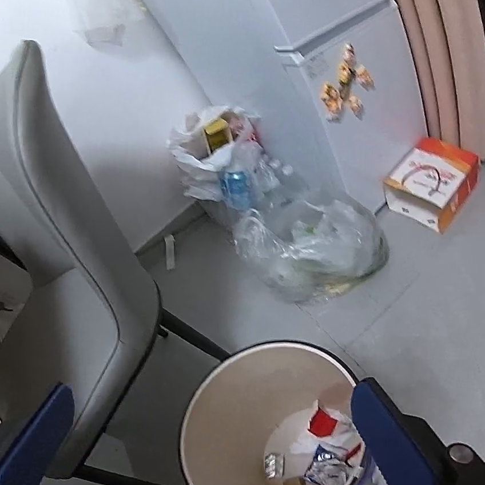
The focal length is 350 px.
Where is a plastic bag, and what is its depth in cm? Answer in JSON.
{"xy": [310, 246], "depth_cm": 80.3}
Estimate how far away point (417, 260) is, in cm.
83.4
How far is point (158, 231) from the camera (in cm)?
133.3
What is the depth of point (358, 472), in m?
0.30
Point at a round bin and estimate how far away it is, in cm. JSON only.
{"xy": [259, 390], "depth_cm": 52.0}
